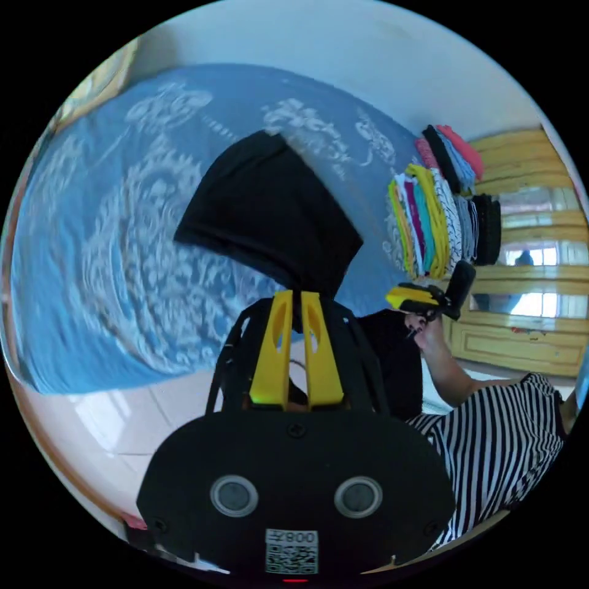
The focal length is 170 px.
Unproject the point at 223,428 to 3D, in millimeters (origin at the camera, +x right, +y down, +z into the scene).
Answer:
(-25, 44, 45)

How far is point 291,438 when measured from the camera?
44mm

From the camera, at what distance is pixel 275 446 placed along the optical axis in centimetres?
4.2

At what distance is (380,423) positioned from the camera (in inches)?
1.83

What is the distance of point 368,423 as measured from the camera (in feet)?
0.154

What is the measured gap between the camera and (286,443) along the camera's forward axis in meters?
0.043

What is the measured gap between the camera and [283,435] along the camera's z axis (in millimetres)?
45

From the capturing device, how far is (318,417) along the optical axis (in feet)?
0.165

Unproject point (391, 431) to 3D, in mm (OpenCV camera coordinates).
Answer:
(32, 45, 43)

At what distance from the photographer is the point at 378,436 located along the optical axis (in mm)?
43

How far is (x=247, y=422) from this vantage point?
0.048m
